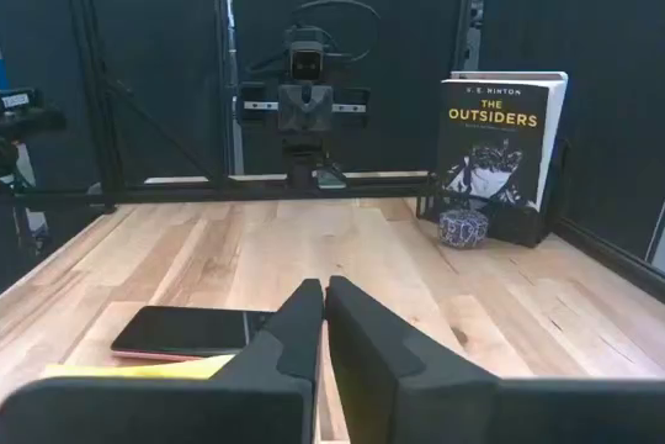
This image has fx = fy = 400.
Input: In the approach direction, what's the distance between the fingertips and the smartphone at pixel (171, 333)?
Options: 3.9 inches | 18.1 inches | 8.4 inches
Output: 8.4 inches
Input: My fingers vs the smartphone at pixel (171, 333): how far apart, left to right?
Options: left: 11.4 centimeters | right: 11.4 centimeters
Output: left: 11.4 centimeters
